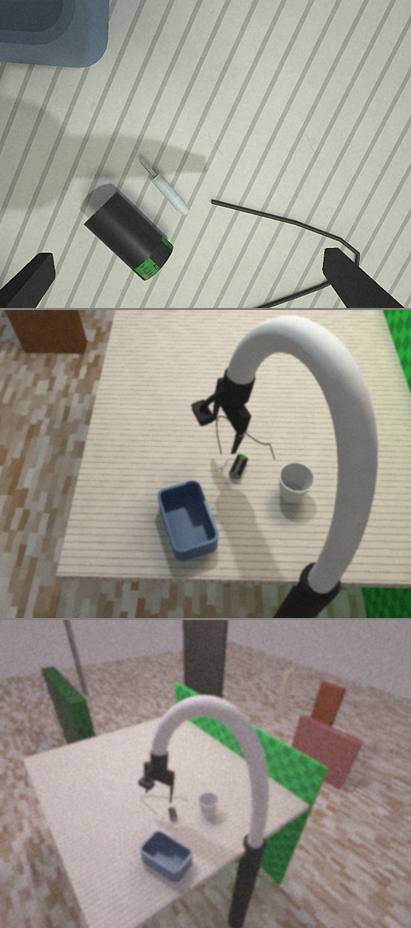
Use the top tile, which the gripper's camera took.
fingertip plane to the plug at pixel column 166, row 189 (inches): 4
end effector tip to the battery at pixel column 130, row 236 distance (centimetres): 9
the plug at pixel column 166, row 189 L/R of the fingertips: left
